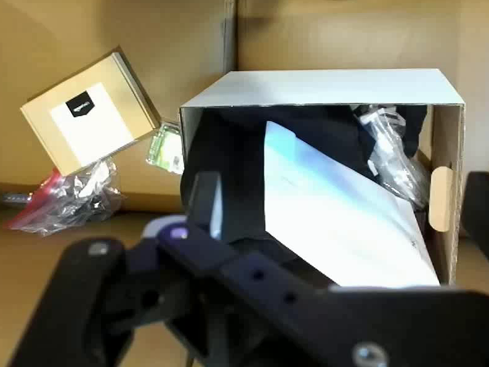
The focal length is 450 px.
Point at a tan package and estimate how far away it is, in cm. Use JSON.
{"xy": [93, 113], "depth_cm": 89.3}
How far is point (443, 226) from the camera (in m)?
0.66
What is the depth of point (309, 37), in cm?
85.7
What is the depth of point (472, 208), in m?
0.16
